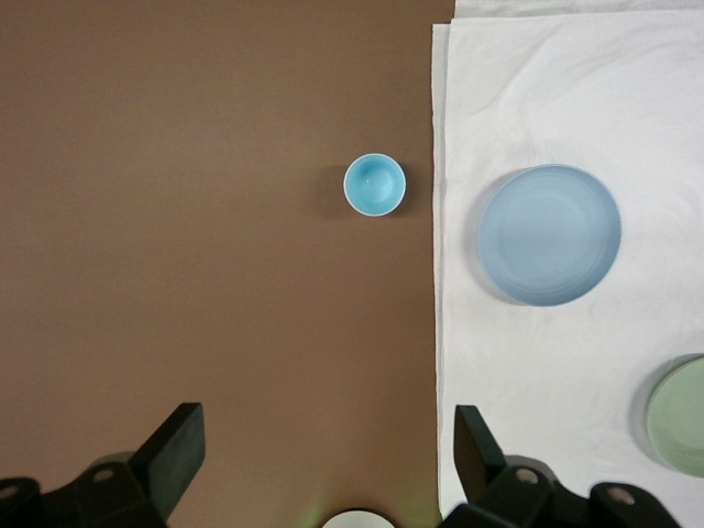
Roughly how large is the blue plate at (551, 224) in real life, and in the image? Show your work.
Physical size ≈ 19.5 cm
Opposite edges: (479, 235), (620, 235)
Size in the image = 620 - 479 = 141 px
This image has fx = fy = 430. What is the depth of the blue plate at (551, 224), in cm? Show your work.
Depth = focal length * physical size / size in the image = 430 * 19.5 / 141 = 59.5 cm
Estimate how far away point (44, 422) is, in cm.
70.1
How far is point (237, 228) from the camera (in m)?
0.628
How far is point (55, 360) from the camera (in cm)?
68.0
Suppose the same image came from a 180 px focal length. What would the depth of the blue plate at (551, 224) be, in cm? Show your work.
Depth = focal length * physical size / size in the image = 180 * 19.5 / 141 = 24.9 cm
